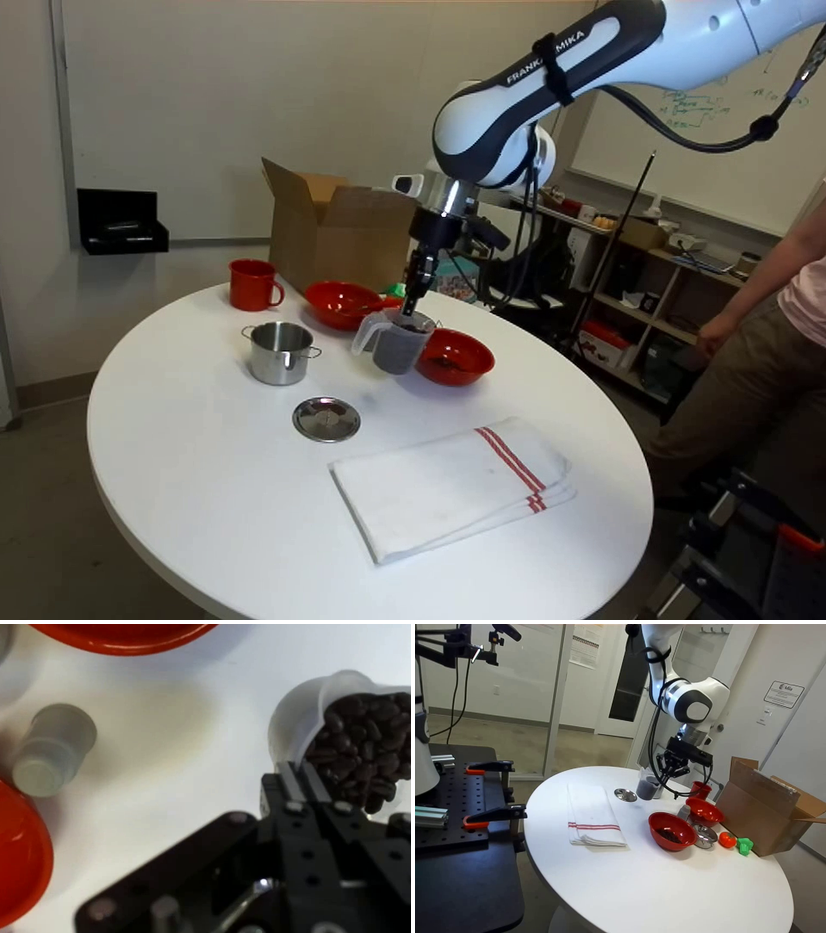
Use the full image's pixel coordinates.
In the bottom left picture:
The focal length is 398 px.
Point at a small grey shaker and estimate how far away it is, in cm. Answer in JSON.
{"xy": [56, 748], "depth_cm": 23.5}
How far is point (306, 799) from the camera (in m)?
0.138
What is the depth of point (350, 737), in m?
0.183
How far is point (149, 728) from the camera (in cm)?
29.9
